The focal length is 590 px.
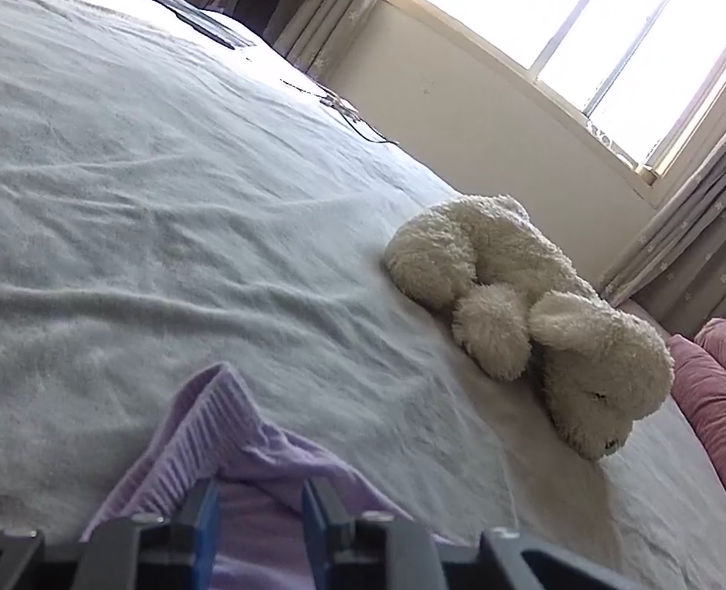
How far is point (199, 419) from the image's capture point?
0.534ft

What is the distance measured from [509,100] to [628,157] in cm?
58.9

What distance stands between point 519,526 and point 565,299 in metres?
0.226

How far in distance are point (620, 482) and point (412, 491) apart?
322 millimetres

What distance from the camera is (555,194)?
233.7 cm

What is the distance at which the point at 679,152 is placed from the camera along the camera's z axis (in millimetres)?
2200

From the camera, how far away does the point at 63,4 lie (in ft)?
2.133

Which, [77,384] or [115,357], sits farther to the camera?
[115,357]

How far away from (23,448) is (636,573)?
0.386 metres

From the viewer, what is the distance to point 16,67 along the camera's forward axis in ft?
1.162

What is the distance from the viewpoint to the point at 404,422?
0.286 metres

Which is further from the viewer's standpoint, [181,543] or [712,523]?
[712,523]

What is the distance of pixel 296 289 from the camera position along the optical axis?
323 mm

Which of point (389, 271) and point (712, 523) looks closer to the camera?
point (389, 271)

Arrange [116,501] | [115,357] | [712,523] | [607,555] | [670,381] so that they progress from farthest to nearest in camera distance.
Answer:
1. [712,523]
2. [670,381]
3. [607,555]
4. [115,357]
5. [116,501]

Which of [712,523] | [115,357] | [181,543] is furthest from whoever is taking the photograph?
[712,523]

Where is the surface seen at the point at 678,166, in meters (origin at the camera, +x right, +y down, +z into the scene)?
(1.370, -0.569, 2.210)

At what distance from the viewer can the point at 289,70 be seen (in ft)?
4.368

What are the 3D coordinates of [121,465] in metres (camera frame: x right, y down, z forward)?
(-0.067, 0.048, 0.150)

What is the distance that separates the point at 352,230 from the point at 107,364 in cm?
33.9

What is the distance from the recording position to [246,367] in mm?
233

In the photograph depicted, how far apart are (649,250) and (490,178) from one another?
0.726 meters

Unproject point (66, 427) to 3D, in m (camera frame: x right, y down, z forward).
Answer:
(-0.083, 0.037, 0.148)
